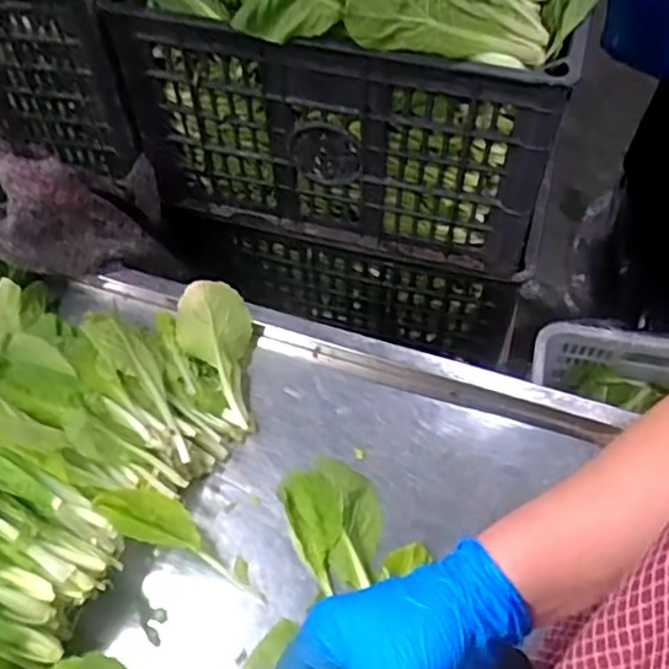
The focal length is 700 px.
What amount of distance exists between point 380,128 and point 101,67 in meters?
0.322

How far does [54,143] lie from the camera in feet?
2.883

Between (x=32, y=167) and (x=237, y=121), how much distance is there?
244 millimetres

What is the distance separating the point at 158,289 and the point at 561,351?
812 mm

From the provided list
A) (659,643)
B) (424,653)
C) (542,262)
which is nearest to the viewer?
(659,643)

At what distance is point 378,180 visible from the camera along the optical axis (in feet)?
2.577

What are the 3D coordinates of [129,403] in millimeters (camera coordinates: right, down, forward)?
(-167, 57, 569)

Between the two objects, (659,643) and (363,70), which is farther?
(363,70)

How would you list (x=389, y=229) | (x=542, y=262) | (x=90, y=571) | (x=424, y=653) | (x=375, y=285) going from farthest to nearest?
1. (x=542, y=262)
2. (x=375, y=285)
3. (x=389, y=229)
4. (x=90, y=571)
5. (x=424, y=653)

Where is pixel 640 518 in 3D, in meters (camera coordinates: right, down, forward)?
(0.153, 0.092, 0.352)

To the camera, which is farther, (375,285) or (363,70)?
(375,285)

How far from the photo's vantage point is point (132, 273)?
678 millimetres

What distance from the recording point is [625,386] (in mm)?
1257

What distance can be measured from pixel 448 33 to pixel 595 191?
4.049 ft

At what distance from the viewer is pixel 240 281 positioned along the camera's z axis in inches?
40.12

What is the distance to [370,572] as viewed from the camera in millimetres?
534

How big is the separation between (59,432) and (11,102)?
0.510 m

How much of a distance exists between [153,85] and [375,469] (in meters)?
0.479

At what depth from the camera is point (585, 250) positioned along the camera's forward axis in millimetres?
1555

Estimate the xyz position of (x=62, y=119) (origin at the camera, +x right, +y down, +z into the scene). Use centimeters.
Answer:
(-33.0, -26.0, 84.7)

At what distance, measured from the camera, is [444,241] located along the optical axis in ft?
2.787

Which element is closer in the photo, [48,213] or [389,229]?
[48,213]

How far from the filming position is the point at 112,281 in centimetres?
68.0
